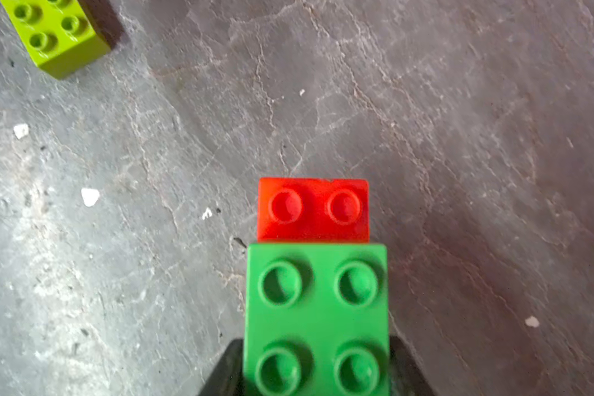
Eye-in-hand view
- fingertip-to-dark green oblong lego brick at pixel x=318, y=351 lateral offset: 1 mm right.
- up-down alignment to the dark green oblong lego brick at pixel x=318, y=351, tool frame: 12 mm up.
